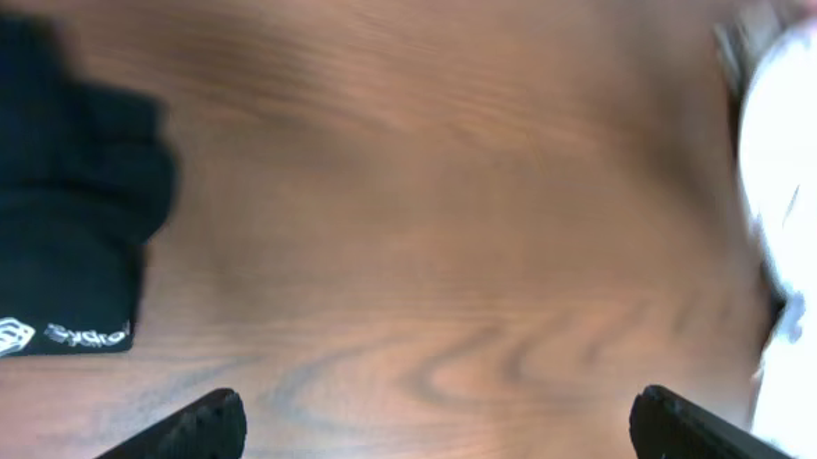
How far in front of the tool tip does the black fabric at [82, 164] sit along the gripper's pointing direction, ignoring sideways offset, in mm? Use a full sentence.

Measured along the approach axis, the fingertips are short of the black fabric at [82, 164] by 198 millimeters.

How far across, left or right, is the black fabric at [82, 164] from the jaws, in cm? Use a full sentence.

The side offset from the fingertips to the black fabric at [82, 164] works out to 21.9 centimeters to the left.

